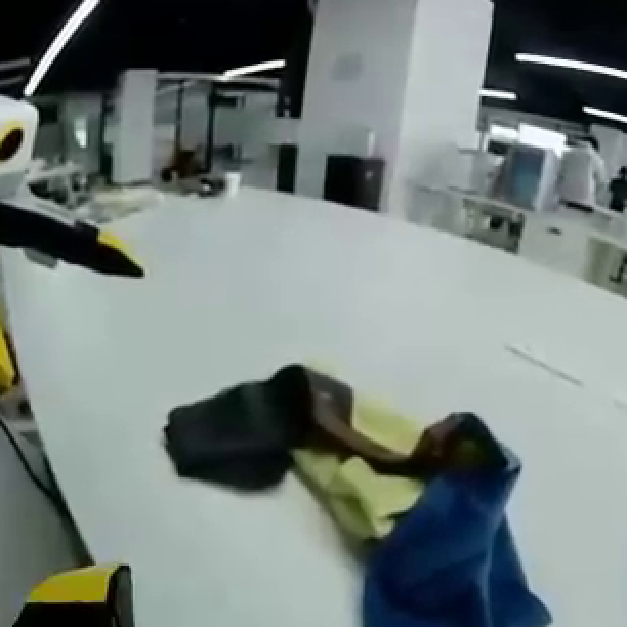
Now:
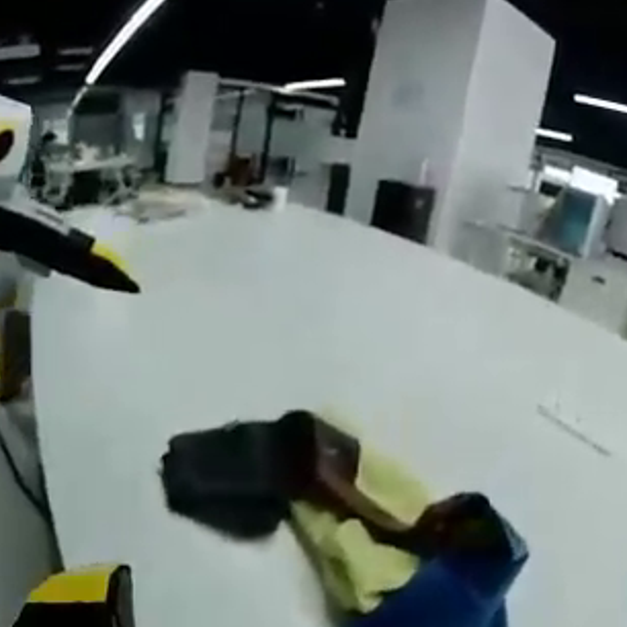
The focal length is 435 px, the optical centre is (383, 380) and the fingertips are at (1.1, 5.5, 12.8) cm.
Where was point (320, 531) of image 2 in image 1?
[326, 472]
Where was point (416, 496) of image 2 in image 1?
[408, 431]
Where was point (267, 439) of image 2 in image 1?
[263, 397]
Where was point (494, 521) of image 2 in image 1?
[487, 437]
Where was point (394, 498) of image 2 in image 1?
[388, 434]
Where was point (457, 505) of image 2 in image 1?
[451, 427]
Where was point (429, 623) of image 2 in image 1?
[442, 538]
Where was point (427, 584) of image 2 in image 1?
[433, 502]
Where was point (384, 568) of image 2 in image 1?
[391, 494]
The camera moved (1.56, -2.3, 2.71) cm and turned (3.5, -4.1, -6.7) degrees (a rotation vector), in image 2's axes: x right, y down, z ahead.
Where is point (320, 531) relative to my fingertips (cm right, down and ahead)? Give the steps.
Match in image 1: (326, 472)
Lens distortion: too large to triangulate
Estimated depth ≈ 31.0 cm
Right of the camera ≈ -4.7 cm
Down from the camera ≈ 11.3 cm
From the fingertips = (right, down, depth) - fingertips = (-4.7, 11.3, 31.0) - (1.1, 5.5, 12.8) = (-5.8, 5.8, 18.2) cm
Between the fingers? no
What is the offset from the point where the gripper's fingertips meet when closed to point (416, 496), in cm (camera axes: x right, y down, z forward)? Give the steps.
Match in image 1: (408, 431)
Lens distortion: too large to triangulate
Estimated depth ≈ 33.6 cm
Right of the camera ≈ 2.6 cm
Down from the camera ≈ 9.2 cm
From the fingertips = (right, down, depth) - fingertips = (2.6, 9.2, 33.6) - (1.1, 5.5, 12.8) = (1.5, 3.7, 20.8) cm
Between the fingers? no
